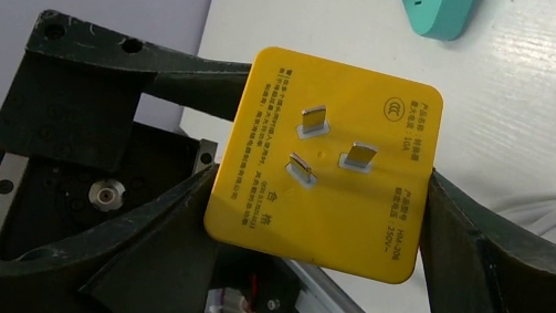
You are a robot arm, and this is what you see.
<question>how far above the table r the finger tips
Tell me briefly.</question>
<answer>The tips are 19.1 cm up.</answer>
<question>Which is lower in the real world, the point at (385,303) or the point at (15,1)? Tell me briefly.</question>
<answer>The point at (385,303) is lower.</answer>
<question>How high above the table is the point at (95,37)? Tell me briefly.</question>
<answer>It's 24.5 cm up.</answer>
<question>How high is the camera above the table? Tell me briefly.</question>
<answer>The camera is at 28.9 cm.</answer>
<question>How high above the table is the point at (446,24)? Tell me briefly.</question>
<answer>Its height is 2.2 cm.</answer>
